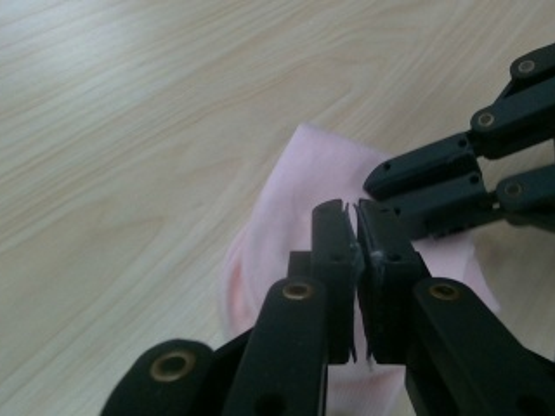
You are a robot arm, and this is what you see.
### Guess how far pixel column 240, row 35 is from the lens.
Around 206 mm.

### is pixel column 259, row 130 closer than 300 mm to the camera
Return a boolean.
True

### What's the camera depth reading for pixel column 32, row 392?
Around 126 mm.

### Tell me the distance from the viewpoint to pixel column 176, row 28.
Around 205 mm.

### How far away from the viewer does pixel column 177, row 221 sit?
Around 155 mm.

